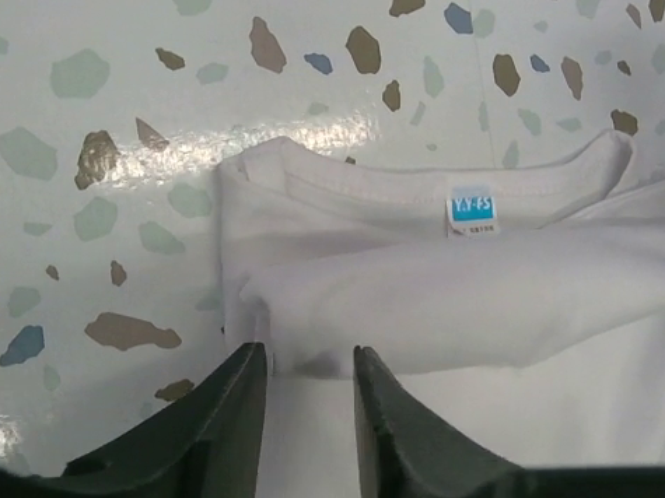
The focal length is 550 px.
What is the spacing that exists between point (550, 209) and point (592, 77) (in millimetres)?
71

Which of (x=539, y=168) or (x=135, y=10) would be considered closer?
(x=135, y=10)

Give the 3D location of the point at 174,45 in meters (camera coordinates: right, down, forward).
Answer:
(-0.055, -0.071, 0.193)

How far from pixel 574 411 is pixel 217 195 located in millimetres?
176

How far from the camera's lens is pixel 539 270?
20.1cm

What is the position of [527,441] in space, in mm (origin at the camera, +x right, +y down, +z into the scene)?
(82, 81, 225)

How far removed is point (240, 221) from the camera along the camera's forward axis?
19.6cm

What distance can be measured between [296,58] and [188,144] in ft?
0.18

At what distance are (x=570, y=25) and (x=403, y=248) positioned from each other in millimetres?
160

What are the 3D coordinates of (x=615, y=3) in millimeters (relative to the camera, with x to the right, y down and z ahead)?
(142, -123, 273)

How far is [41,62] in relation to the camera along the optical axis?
0.581 feet

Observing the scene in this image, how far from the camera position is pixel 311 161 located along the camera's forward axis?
21.2cm

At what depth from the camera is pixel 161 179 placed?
19.1 cm

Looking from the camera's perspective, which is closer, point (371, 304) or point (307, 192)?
point (371, 304)

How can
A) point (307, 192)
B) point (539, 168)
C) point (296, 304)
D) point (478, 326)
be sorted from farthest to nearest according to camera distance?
point (539, 168) → point (307, 192) → point (478, 326) → point (296, 304)

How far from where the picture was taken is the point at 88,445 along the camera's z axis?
0.18 m

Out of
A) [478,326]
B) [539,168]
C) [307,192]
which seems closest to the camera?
[478,326]

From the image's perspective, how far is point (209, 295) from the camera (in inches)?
7.78

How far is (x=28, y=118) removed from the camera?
0.576 ft

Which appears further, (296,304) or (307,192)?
(307,192)

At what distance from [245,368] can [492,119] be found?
175mm

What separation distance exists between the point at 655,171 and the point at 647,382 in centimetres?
11.0

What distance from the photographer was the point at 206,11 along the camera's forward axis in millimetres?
197
